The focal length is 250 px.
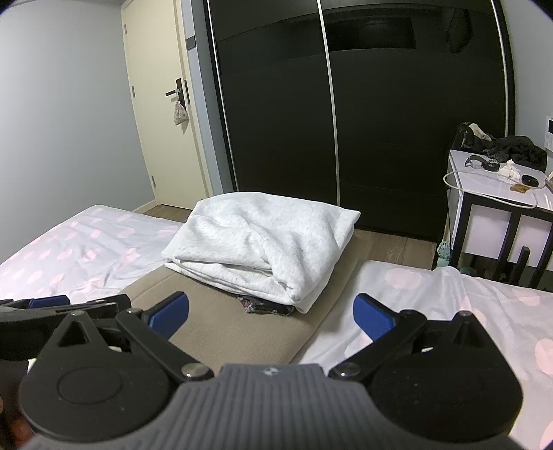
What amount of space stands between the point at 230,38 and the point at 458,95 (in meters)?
1.314

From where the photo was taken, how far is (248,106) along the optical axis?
4.768ft

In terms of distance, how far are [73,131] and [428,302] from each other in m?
2.474

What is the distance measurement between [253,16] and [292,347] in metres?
1.598

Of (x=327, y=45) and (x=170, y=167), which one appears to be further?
(x=170, y=167)

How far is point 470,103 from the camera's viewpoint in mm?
789

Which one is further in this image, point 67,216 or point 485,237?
point 67,216

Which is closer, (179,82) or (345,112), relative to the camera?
(345,112)

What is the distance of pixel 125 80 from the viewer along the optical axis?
1.837 m

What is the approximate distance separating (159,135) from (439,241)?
218.7cm

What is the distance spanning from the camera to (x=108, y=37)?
150.7cm

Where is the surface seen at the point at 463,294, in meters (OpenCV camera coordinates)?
(0.340, 0.114, 0.358)

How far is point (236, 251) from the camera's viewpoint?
0.383 m

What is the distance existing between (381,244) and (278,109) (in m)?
0.944

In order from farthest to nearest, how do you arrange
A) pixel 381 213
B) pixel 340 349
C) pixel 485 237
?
1. pixel 381 213
2. pixel 485 237
3. pixel 340 349

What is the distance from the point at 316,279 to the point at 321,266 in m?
0.025

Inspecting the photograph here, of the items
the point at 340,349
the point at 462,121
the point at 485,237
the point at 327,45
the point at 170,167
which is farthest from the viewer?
the point at 170,167

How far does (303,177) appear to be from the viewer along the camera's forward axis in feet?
4.900

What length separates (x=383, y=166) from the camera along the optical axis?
1196 millimetres

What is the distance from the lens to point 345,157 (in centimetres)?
129.0

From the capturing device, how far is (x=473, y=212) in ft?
1.450

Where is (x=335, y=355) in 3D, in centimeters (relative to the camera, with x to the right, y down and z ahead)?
(8.8, 17.6, 32.5)

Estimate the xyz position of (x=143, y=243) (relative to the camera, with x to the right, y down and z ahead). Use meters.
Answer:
(-0.393, 0.042, 0.721)
